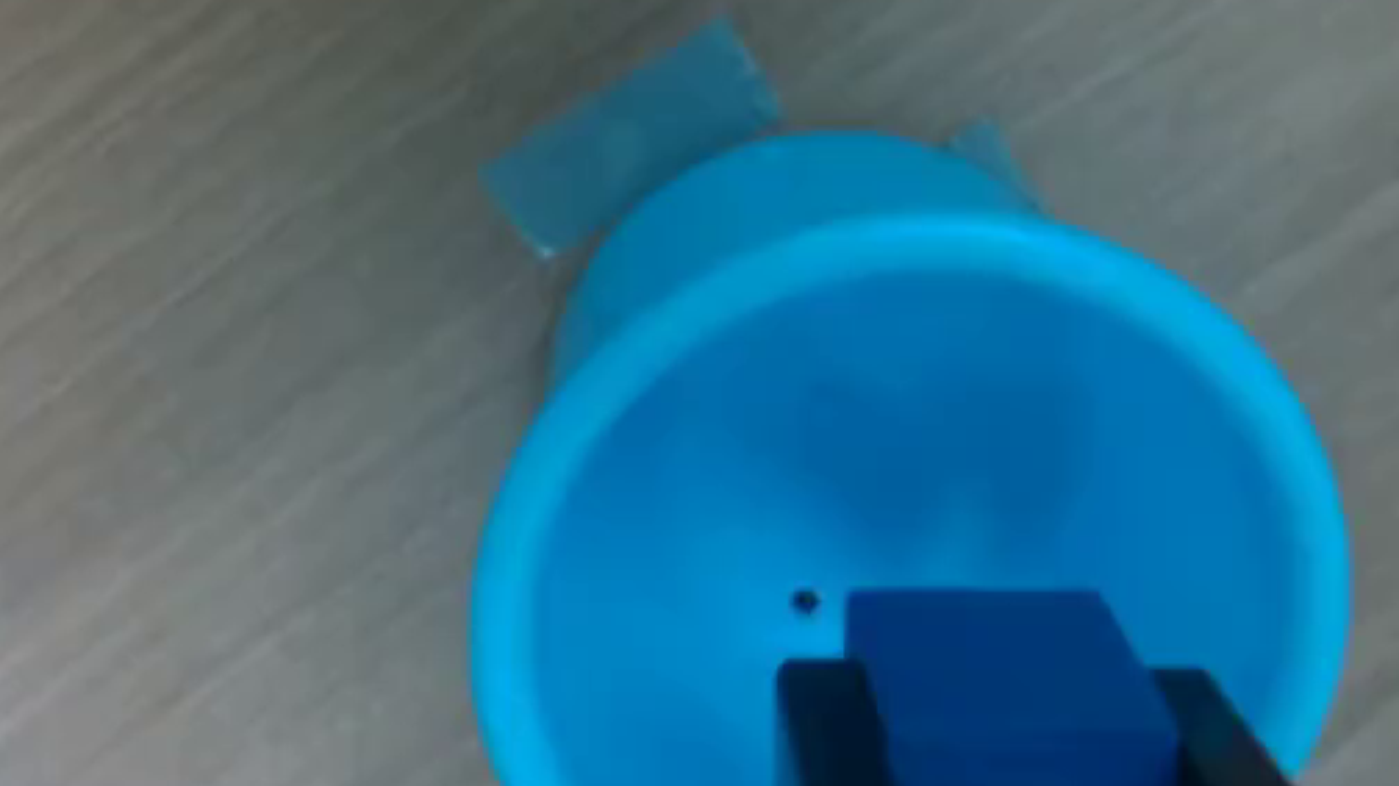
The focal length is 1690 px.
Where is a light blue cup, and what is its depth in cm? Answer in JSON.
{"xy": [850, 373], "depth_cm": 25.8}
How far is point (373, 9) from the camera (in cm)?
24.5
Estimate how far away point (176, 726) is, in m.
0.27
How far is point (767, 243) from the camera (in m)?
0.18
